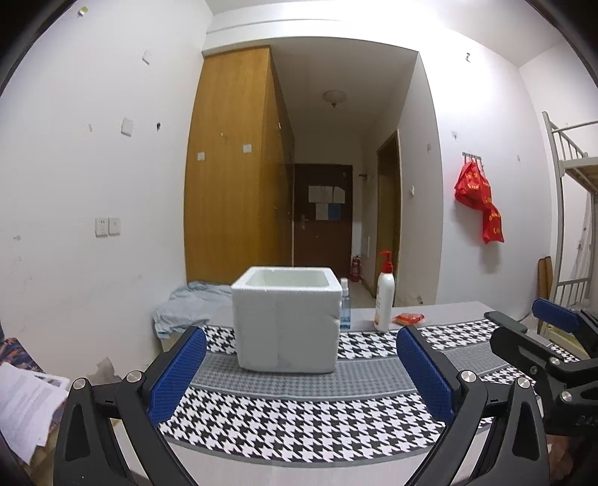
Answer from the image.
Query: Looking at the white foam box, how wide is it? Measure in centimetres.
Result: 17.8
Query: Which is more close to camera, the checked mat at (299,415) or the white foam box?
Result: checked mat
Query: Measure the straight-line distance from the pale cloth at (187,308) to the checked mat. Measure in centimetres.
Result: 117.7
